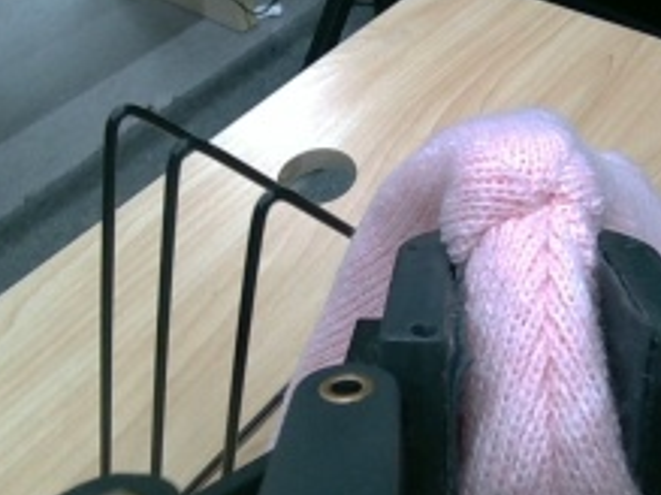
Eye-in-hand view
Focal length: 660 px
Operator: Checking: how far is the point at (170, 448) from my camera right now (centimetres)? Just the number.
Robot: 31.9
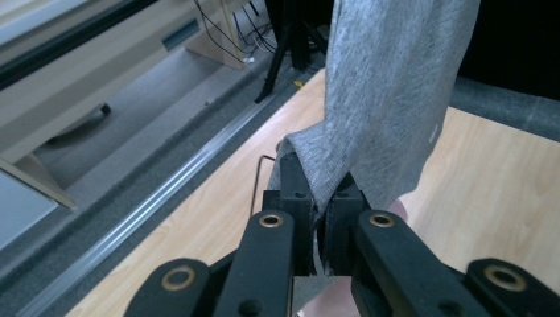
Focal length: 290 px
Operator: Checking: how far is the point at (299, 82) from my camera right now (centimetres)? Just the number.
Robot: 160.6
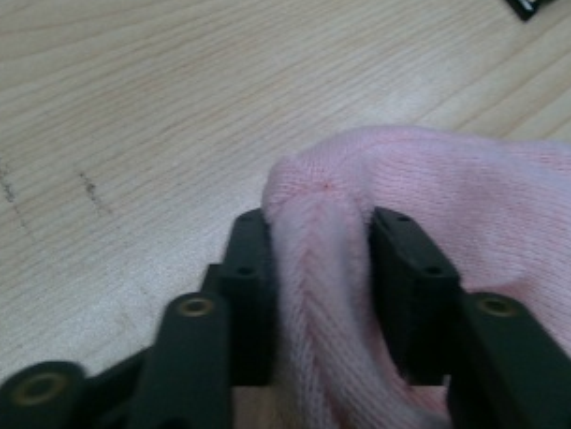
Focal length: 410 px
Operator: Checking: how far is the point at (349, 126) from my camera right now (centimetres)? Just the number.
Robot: 13.6
